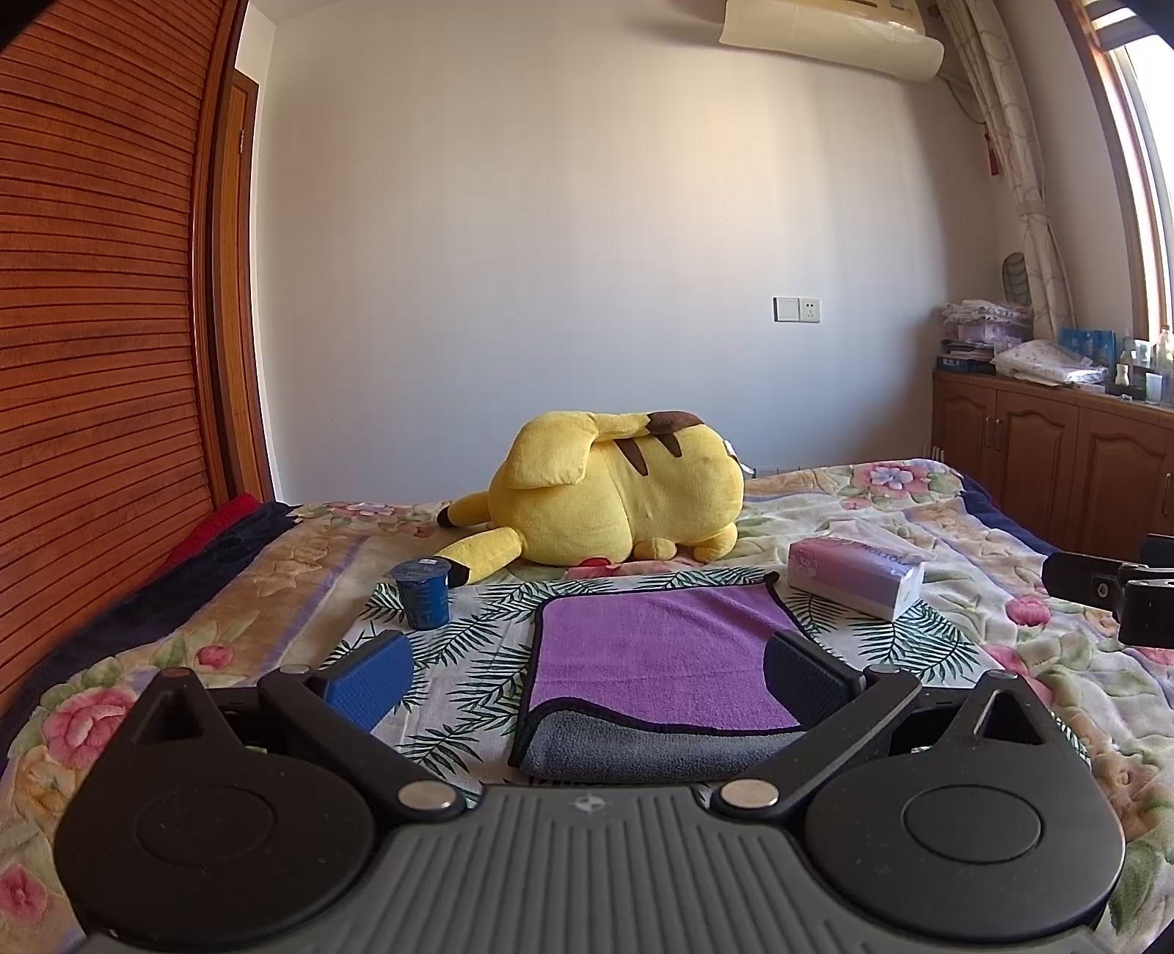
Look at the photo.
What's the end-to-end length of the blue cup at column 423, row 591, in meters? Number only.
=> 0.080
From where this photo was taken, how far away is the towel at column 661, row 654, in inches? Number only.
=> 20.0
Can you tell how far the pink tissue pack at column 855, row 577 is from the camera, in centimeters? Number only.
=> 55.9
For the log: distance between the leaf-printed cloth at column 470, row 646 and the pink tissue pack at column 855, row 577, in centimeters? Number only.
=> 42.6
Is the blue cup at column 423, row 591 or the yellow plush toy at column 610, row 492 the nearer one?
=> blue cup
